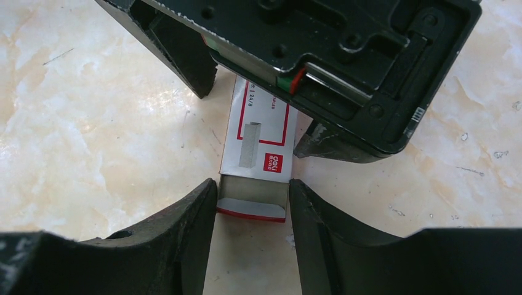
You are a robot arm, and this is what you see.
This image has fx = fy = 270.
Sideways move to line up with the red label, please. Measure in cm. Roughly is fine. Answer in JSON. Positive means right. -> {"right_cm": 1}
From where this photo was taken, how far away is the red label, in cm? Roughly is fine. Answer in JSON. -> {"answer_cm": 15}
